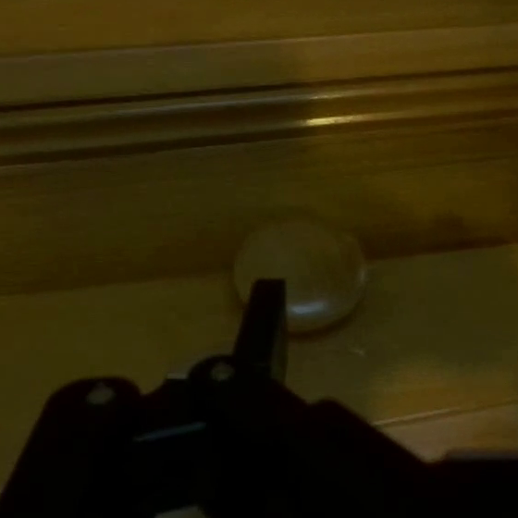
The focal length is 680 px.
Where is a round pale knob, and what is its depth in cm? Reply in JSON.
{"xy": [304, 269], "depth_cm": 23.2}
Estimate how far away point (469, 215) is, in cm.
26.8
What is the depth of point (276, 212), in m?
0.264
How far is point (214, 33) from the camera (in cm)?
31.9
